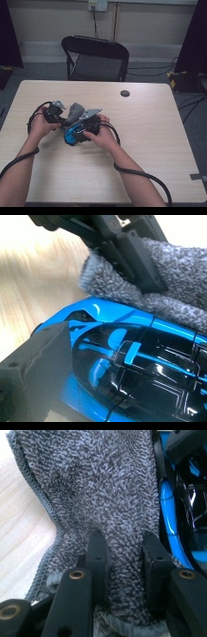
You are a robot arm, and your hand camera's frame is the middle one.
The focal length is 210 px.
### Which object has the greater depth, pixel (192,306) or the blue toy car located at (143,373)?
Pixel (192,306), by depth.

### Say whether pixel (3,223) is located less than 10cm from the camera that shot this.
No

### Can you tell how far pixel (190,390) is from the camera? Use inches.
3.0in, roughly.

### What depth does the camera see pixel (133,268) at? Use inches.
4.3in.

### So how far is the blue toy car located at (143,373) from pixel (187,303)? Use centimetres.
Approximately 4.9cm.

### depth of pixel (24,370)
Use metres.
Estimated at 0.061m.

